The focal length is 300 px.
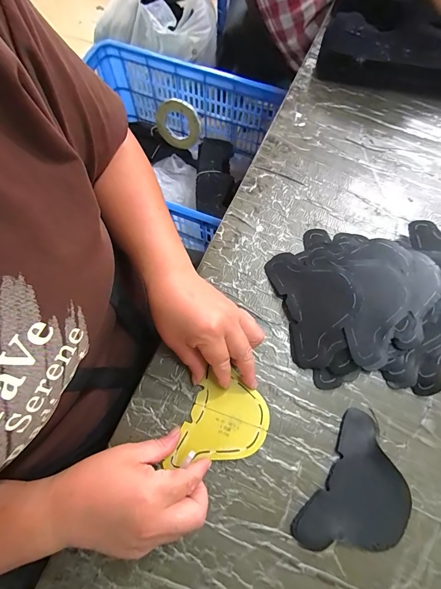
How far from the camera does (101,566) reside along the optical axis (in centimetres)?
27.5

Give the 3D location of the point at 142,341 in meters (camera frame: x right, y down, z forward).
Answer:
(-0.099, 0.059, 0.384)

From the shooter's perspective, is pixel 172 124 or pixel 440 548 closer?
pixel 440 548

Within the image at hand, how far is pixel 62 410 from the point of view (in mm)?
308

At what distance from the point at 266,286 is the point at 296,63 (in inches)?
29.80

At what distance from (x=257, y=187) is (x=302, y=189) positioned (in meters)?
0.063

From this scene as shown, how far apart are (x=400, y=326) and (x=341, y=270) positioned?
0.086m

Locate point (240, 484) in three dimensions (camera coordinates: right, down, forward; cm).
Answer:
(2.0, 19.0, 30.2)

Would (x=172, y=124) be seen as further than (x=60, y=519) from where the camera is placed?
Yes

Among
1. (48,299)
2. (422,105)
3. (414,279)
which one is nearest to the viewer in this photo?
(48,299)

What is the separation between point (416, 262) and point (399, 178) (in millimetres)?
157

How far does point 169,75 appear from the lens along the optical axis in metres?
0.785

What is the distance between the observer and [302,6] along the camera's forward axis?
69.1cm

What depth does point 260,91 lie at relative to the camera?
73.5cm

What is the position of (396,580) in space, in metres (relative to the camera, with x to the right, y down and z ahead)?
(0.163, 0.265, 0.279)

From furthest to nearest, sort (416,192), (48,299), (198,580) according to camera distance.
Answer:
1. (416,192)
2. (198,580)
3. (48,299)

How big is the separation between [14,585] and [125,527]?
0.841ft

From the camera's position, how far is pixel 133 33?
1.245 m

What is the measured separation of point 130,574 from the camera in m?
0.274

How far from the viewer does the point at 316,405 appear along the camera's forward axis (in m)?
0.330

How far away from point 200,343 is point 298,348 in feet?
0.413

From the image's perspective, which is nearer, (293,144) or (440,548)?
(440,548)

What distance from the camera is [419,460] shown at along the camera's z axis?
0.314 m
